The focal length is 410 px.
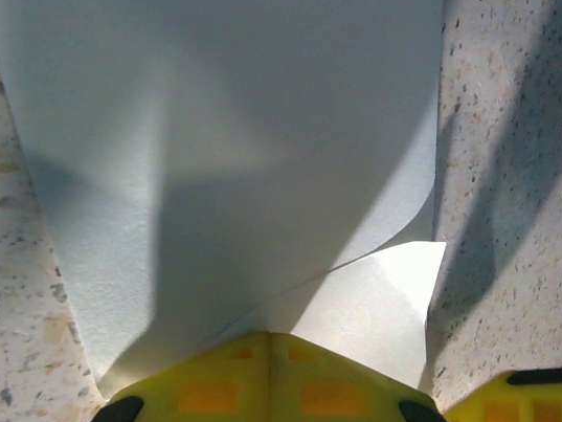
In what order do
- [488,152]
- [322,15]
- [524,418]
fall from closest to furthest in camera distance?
[322,15], [524,418], [488,152]

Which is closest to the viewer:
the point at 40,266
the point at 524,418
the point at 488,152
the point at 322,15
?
the point at 40,266

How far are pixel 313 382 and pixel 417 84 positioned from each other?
0.259 feet

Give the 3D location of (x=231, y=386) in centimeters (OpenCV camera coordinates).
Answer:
(-0.8, 3.0, 6.9)

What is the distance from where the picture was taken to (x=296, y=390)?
6.8cm

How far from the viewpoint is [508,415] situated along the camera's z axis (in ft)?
0.40

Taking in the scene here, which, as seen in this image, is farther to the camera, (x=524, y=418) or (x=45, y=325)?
(x=524, y=418)

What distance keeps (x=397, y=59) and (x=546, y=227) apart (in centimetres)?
13.2

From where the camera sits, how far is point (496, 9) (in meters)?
0.12

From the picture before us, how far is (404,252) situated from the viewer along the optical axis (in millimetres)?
120

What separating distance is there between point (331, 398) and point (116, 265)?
43 millimetres

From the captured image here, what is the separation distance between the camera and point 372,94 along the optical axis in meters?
0.10

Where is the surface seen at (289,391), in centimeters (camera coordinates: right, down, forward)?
(0.1, 2.9, 6.7)

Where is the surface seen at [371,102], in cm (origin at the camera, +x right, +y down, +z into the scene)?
(2.2, -2.6, 9.9)

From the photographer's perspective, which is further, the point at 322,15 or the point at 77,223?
the point at 322,15

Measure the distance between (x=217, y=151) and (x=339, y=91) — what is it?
0.109ft

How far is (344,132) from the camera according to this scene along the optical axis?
0.313ft

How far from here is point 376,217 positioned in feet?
0.36

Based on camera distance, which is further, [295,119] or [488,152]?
[488,152]

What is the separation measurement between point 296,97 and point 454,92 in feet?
0.20

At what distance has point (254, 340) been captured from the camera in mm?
86

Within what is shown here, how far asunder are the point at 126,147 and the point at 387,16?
0.07 meters

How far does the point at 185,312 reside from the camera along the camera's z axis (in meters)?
0.08
